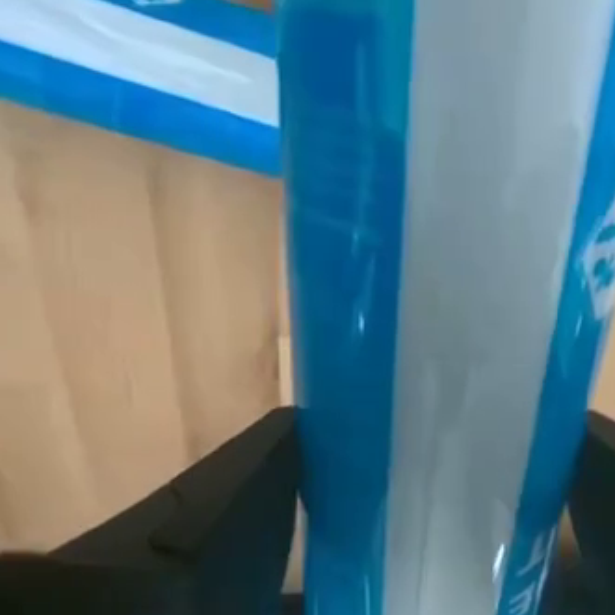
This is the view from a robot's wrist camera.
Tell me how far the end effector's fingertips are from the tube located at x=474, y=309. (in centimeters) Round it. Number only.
4
